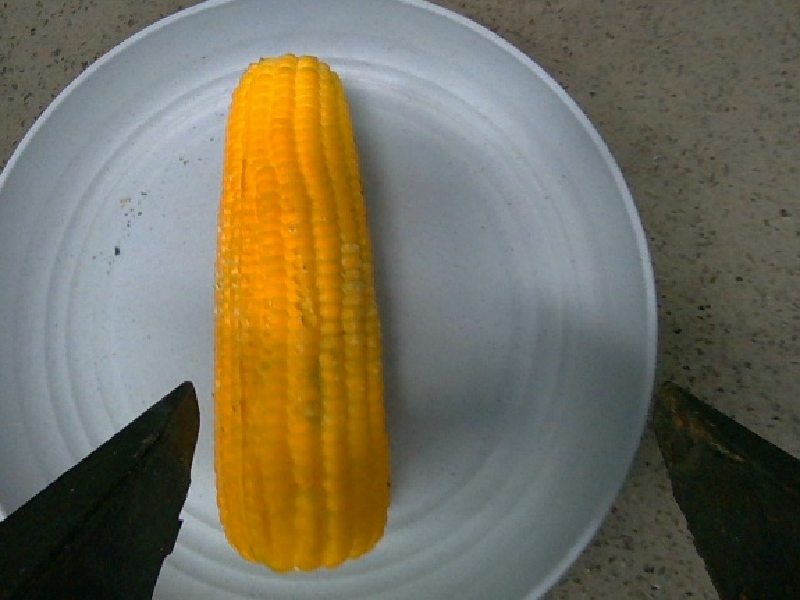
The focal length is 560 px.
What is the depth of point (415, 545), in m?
0.176
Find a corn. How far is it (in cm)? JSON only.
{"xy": [301, 415], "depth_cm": 14.2}
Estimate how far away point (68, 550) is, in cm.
6.7
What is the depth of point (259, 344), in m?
0.147
